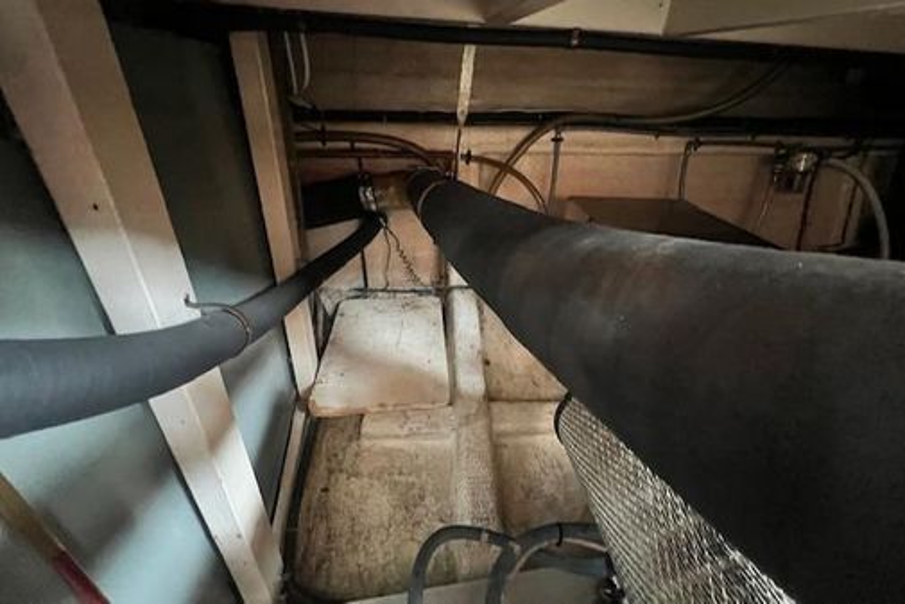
**depth from camera for the wooden support post at (x=276, y=230)
Answer in inches.**
34.9

**How far is the surface at (x=509, y=495) from where the picture was taken (inches)?**
36.3

**How far away from the viewer does the surface at (x=877, y=126) sit (inches)?**
46.1

**Is the surface at (x=6, y=384) farther from the camera than the surface at (x=873, y=441)? (yes/no)**
yes

**how far is it the surface at (x=873, y=441) to the wooden support post at (x=276, y=230)
Answer in inches.**
33.6

